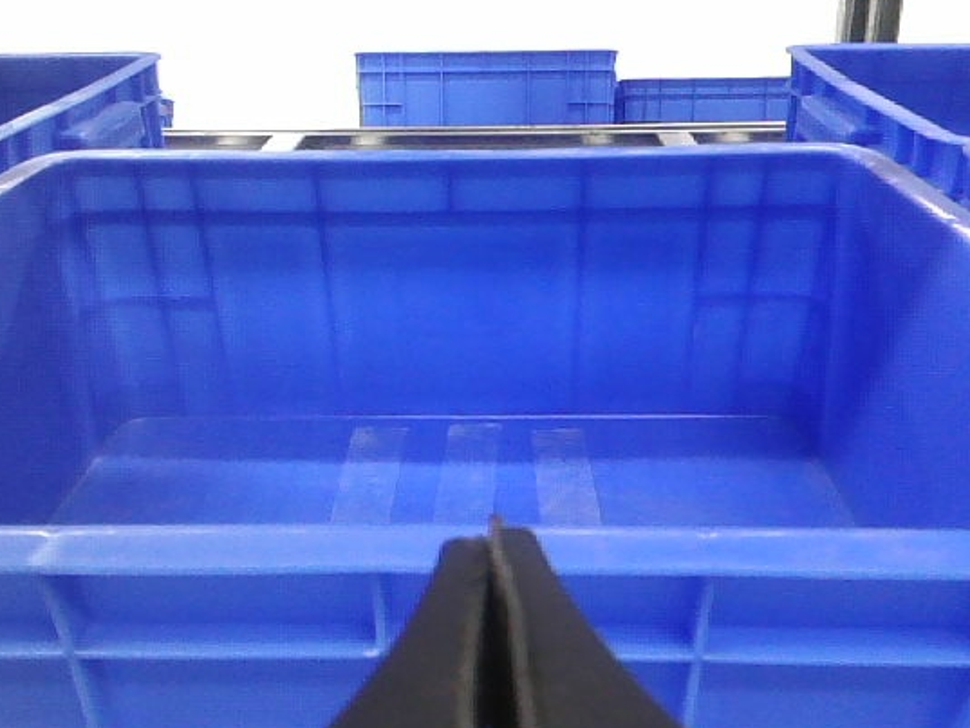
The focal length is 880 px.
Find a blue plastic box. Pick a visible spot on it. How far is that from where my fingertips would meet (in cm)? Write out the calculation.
Where the fingertips would meet: pixel (491, 598), depth ≈ 11.7 cm
Blue plastic box: pixel (409, 89), depth ≈ 128.8 cm
Ahead = object depth - fingertip depth = 128.8 - 11.7 = 117.1 cm
Right of the fingertips ≈ -11.2 cm
Down from the fingertips ≈ -42.3 cm
Straight-line distance = √(ahead² + right² + down²) = √(117.1² + (-11.2)² + (-42.3)²) = 125.0 cm
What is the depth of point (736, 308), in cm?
46.9
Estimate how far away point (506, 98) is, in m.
1.290
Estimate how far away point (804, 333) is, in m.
0.470
